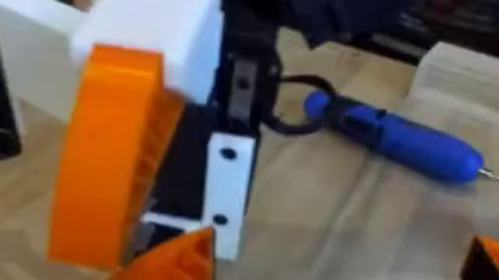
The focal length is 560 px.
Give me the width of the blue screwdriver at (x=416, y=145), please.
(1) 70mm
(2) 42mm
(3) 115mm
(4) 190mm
2
